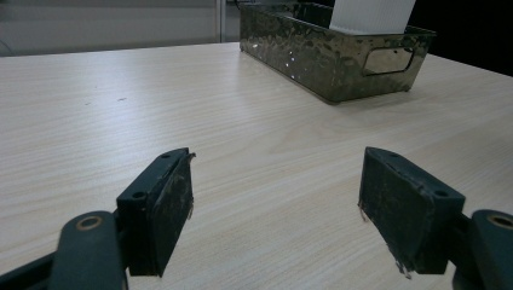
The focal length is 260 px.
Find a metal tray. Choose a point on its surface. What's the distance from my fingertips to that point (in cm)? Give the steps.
Where the fingertips would meet: at (278, 162), depth ≈ 11.4 cm
Metal tray: at (315, 54), depth ≈ 32.9 cm
Forward = object depth - fingertip depth = 32.9 - 11.4 = 21.5 cm
Right of the fingertips ≈ 6.4 cm
Down from the fingertips ≈ -12.1 cm
Distance = √(forward² + right² + down²) = √(21.5² + 6.4² + (-12.1)²) = 25.5 cm
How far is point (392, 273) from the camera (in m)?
0.15
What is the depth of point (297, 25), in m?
0.34
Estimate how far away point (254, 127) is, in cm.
26.7
